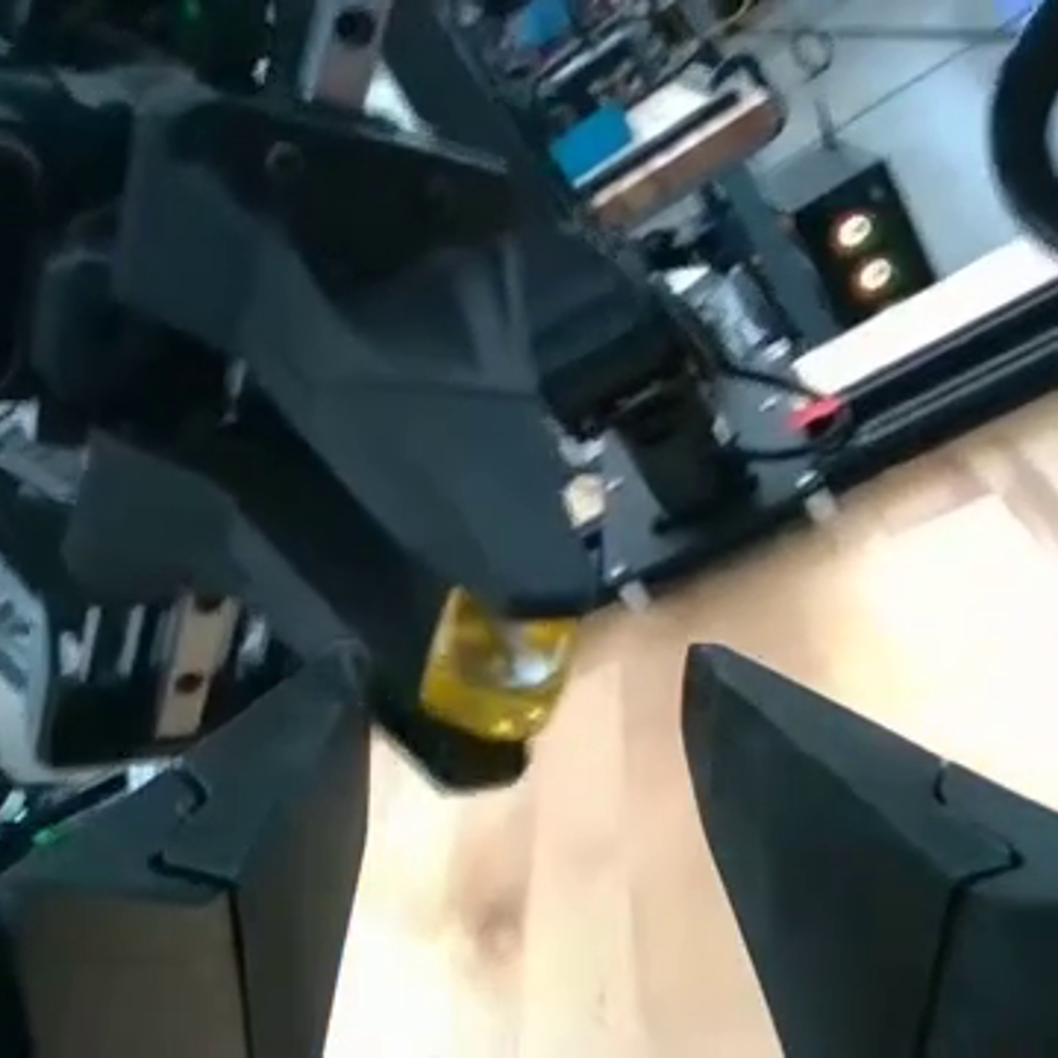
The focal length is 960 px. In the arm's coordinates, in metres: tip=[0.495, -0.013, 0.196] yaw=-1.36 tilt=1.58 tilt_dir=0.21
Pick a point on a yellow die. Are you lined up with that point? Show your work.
Yellow die: at (498, 662)
Spot straight below the gripper: (542, 687)
Error right in the picture ≈ -0.001 m
Error up in the picture ≈ -0.008 m (measured in the arm's xy plane; from this camera angle, the point appears above the landing spot)
Picture right, in the arm's axes = (cos(yaw), sin(yaw)) = (cos(-1.36), sin(-1.36)) = (0.209, -0.978)
Picture up, in the arm's axes = (-sin(yaw), cos(yaw)) = (0.978, 0.209)
Move = error right × picture right + error up × picture up = -0.001 × (0.209, -0.978) + (-0.008) × (0.978, 0.209) = (-0.008, -0.001) m
Goal = tip + move = (0.495, -0.013) + (-0.008, -0.001) = (0.487, -0.014) m
Distance to move = √((-0.008)² + (-0.001)²) = 0.008 m
Lined up (within 0.02 m)? 0.008 < 0.02, so yes
